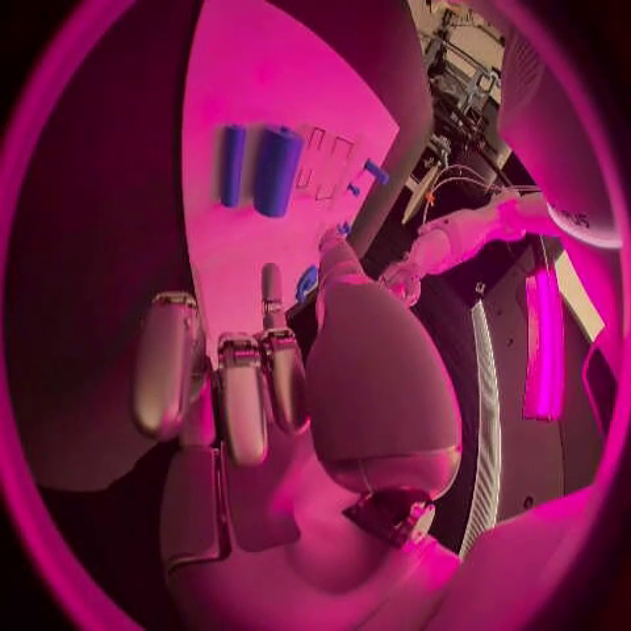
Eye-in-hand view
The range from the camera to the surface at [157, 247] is 10.0 cm.
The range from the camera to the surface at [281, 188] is 13.0 cm.
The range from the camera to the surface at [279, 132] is 10.5 cm.
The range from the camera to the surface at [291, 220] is 21.8 cm.
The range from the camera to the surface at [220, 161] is 10.2 cm.
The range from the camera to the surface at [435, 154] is 104.8 cm.
